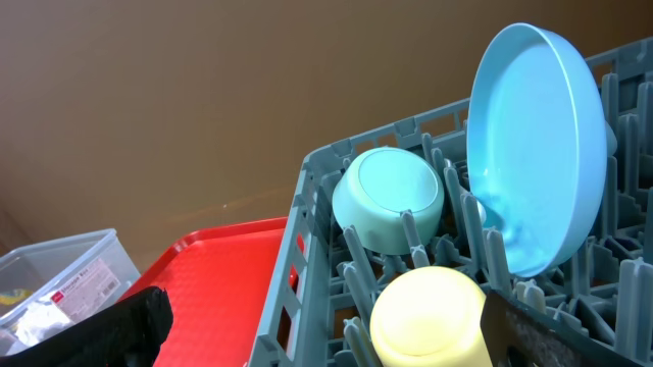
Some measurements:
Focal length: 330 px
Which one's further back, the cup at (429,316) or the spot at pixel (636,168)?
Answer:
spot at pixel (636,168)
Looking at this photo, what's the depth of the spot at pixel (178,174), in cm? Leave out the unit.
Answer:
70.2
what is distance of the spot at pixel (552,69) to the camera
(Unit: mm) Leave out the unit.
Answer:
225
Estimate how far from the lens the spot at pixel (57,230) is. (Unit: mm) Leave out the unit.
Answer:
836
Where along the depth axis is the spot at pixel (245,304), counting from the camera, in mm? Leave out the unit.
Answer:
398
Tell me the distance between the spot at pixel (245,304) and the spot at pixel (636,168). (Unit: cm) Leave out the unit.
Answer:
42.5
